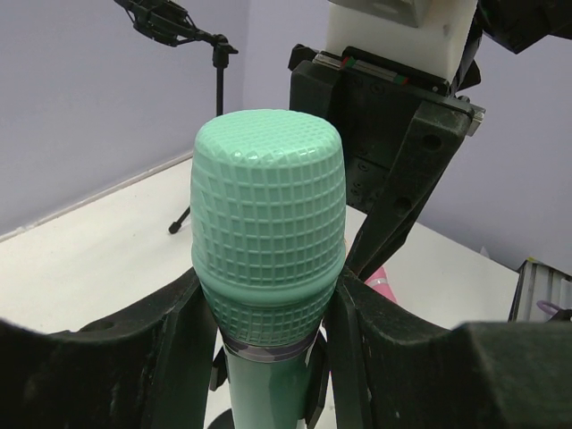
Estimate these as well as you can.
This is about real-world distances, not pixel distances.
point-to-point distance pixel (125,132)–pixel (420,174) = 65.4 cm
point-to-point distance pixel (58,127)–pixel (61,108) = 3.1 cm
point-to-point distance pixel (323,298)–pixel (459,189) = 69.9 cm
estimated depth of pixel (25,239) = 55.7 cm
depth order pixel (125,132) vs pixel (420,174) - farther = pixel (125,132)
